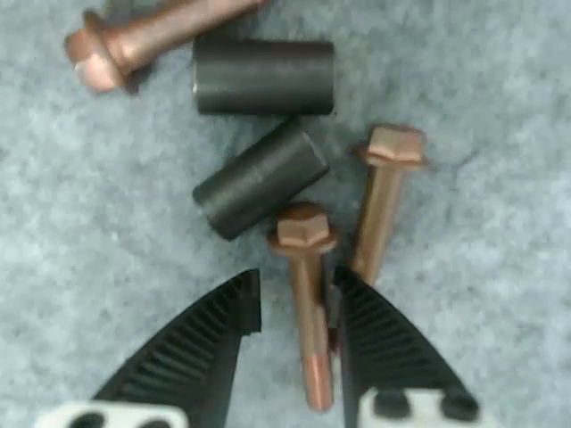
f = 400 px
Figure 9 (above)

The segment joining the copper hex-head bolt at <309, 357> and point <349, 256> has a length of 1.4 inches.
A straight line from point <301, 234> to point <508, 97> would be 2.8 inches long.
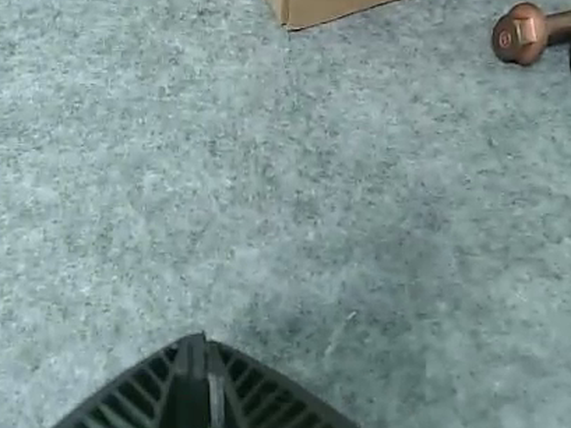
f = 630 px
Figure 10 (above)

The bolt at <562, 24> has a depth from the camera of 9.1 inches.
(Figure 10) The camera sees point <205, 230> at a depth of 7.7 inches.
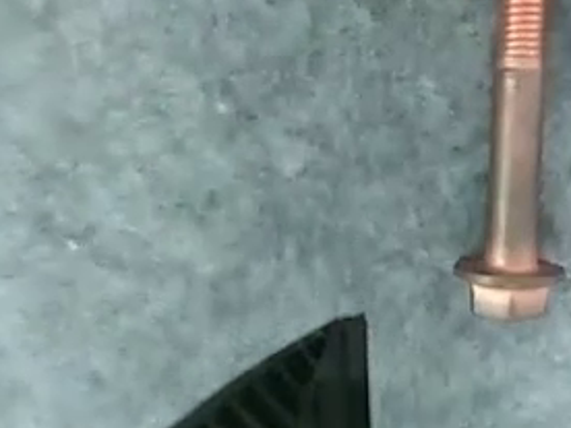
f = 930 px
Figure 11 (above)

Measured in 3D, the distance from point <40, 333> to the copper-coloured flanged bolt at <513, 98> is 4.0 inches.
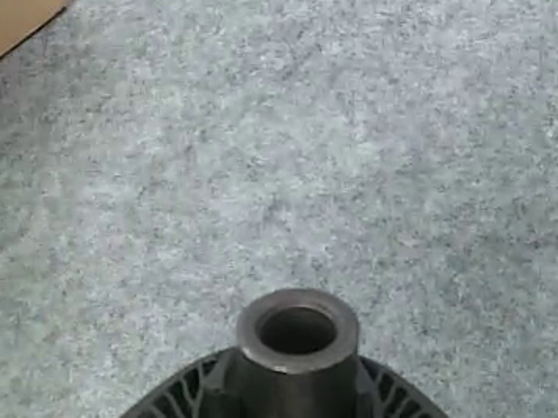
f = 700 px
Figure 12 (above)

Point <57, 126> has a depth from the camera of 13.5 inches.
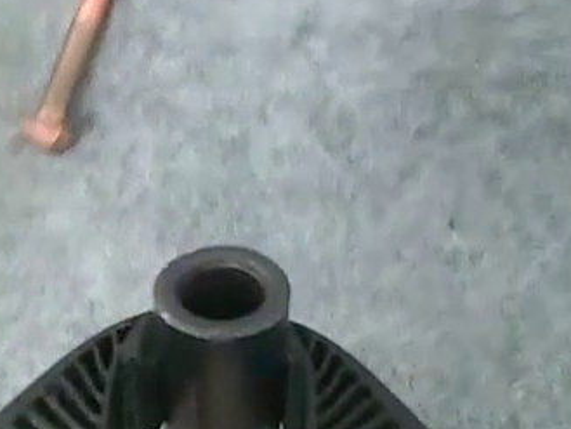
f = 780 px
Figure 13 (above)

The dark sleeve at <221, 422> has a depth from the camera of 4.7 inches.
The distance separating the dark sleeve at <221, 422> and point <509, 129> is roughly 7.0 inches.
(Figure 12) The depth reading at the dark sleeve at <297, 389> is 4.4 inches.
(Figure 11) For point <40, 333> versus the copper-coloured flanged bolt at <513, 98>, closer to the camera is the copper-coloured flanged bolt at <513, 98>.
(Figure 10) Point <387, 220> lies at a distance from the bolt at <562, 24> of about 3.9 inches.
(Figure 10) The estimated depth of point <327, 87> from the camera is 8.9 inches.
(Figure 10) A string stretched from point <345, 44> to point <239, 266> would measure 3.8 inches.
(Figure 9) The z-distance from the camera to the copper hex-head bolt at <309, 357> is 5.1 inches.
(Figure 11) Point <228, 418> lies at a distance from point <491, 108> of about 3.4 inches.
